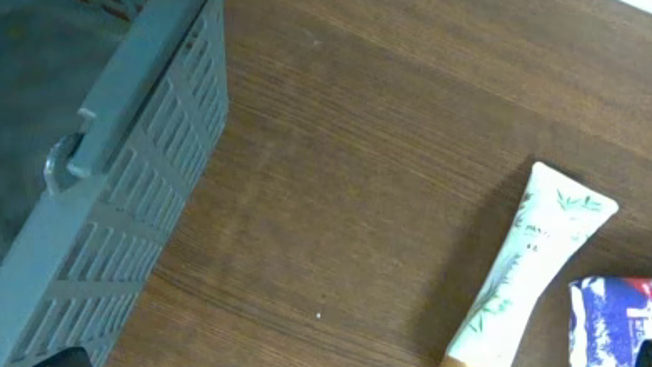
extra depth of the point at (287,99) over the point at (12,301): 294 mm
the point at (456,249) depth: 461 mm
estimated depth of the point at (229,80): 492 mm
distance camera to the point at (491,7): 515 mm
